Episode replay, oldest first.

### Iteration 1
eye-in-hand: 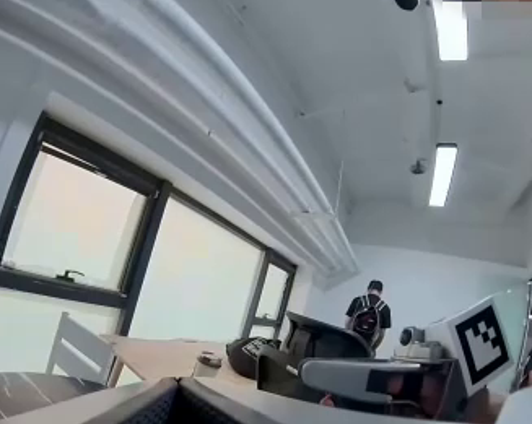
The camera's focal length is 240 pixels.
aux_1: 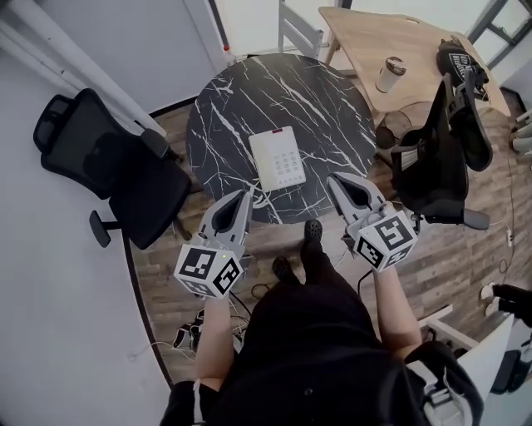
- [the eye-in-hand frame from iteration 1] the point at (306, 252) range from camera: 3.2 m

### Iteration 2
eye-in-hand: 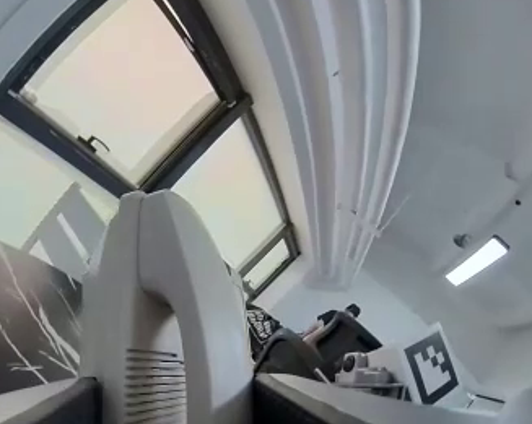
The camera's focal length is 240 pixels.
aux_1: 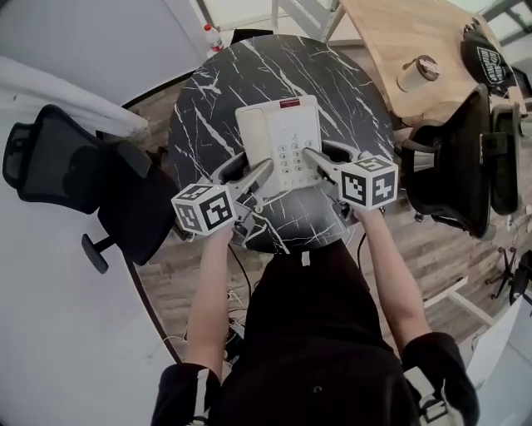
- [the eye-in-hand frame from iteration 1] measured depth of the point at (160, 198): 1.6 m
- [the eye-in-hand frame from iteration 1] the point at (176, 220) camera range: 1.8 m
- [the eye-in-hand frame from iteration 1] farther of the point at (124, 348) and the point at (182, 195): the point at (182, 195)
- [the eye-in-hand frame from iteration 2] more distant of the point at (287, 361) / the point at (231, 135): the point at (231, 135)
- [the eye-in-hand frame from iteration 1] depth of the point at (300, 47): 2.2 m
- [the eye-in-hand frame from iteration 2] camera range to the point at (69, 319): 0.3 m
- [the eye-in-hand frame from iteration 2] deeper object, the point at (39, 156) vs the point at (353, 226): the point at (353, 226)
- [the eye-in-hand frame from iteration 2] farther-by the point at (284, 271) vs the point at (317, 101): 2.0 m
